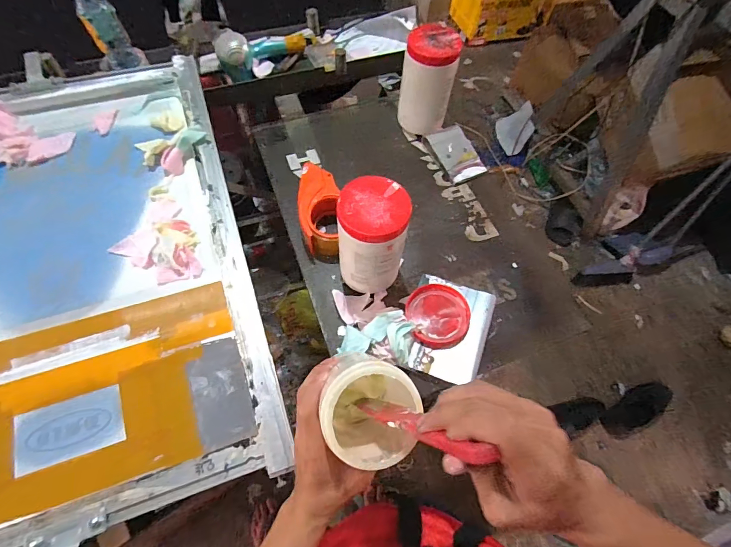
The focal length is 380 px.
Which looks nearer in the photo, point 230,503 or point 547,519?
point 547,519

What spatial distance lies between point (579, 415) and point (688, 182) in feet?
2.983

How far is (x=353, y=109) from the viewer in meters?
0.825

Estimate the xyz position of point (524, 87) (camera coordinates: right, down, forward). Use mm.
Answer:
(858, -1003, 2041)

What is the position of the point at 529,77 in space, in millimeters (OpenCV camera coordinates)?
(866, -1039, 2006)

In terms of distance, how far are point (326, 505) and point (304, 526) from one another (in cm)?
3.5

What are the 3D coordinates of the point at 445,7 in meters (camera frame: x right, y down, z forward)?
(0.481, -1.593, 2.271)

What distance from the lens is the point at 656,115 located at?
129.1 cm

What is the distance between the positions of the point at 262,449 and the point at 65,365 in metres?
0.303

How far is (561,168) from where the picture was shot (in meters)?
1.751

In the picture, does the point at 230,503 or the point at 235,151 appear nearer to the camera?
the point at 230,503

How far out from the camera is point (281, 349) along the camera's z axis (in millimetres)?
1366

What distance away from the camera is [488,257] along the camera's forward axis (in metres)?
0.655

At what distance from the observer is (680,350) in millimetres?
1550

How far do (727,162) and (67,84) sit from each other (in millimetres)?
1784

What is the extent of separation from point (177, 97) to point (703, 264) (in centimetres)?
205.3

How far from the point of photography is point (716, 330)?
4.972 ft

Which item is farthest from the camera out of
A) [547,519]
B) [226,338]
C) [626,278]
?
[626,278]

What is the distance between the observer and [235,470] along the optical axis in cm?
47.2

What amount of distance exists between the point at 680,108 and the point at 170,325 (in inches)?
61.02

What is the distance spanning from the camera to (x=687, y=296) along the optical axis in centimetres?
155.0

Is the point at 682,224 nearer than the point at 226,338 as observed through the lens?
No

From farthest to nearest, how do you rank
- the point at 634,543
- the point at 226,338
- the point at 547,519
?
the point at 226,338, the point at 634,543, the point at 547,519
